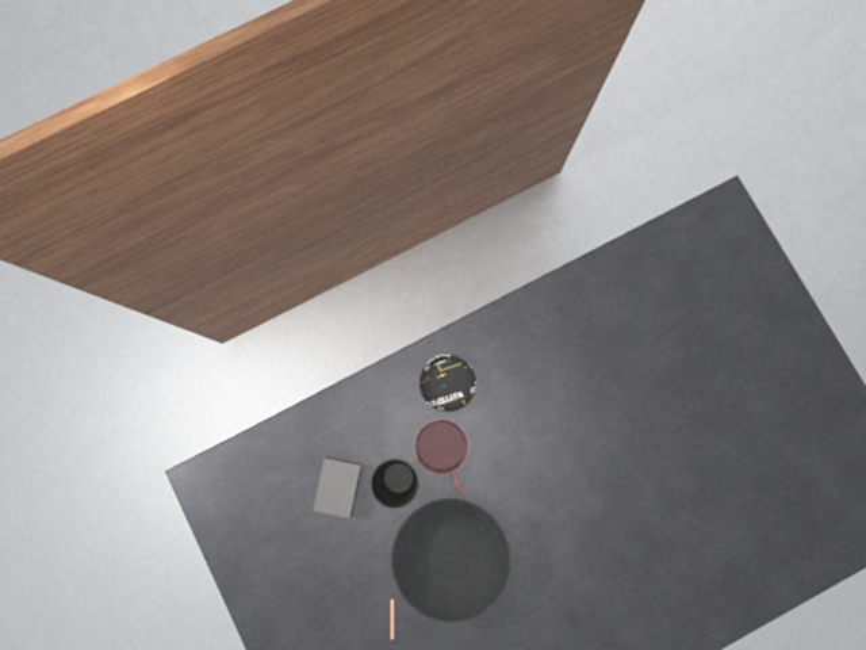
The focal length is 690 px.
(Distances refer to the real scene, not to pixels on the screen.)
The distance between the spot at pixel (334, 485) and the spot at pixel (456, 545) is 8.1 inches.
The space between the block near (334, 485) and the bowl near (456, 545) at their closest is 3.0 inches.
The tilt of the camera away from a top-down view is 8 deg.
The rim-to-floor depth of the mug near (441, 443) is 2.6 inches.
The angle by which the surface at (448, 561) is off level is 0 deg.
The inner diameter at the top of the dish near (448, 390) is 3.4 inches.
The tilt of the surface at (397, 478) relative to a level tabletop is 0 deg.
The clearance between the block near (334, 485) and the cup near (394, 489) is 1.2 inches.
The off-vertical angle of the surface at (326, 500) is 90 deg.
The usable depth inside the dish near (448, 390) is 0.6 inches.
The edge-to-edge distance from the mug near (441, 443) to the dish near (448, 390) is 0.5 inches.
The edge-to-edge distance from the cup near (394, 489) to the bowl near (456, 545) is 0.8 inches.
